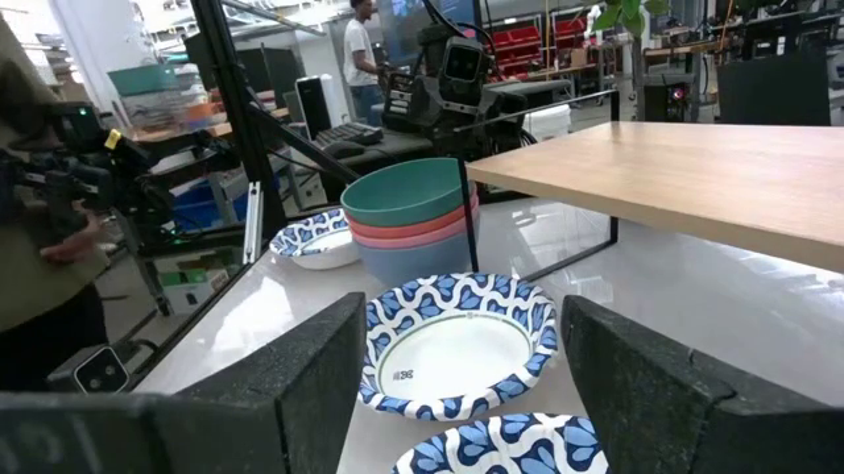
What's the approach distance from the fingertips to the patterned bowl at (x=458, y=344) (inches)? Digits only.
8.9
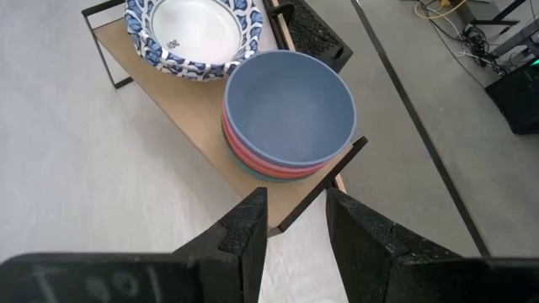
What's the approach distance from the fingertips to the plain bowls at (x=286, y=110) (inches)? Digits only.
10.0
